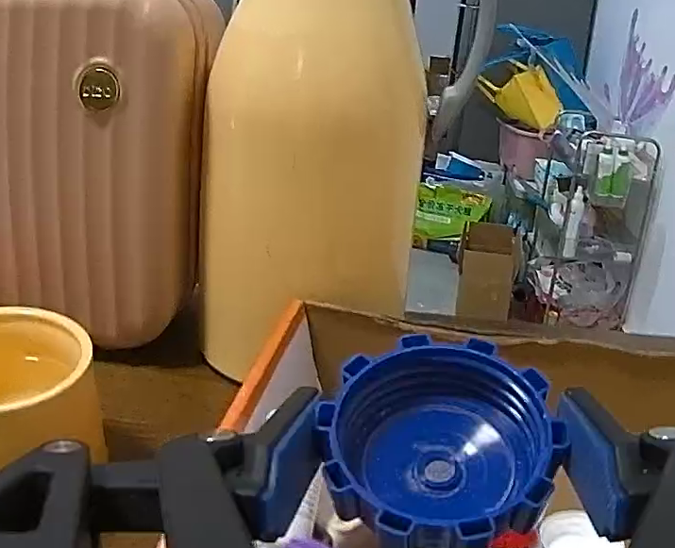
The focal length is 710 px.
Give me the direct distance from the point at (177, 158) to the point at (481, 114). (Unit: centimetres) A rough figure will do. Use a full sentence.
A straight line from the point at (177, 158) to the point at (481, 114) would be 262 cm long.
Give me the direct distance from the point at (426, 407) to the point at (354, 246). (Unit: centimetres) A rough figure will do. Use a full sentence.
A straight line from the point at (426, 407) to the point at (354, 246) would be 27 cm long.
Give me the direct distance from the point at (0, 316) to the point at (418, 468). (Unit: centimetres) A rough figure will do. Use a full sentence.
A straight line from the point at (0, 316) to the point at (418, 468) would be 28 cm long.
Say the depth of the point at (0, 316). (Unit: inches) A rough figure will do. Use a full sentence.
The point at (0, 316) appears at a camera distance of 13 in.
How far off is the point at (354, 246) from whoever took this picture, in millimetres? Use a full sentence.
The point at (354, 246) is at a depth of 419 mm.
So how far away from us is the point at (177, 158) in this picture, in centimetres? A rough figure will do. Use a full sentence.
Seen from the camera, the point at (177, 158) lies at a depth of 41 cm.
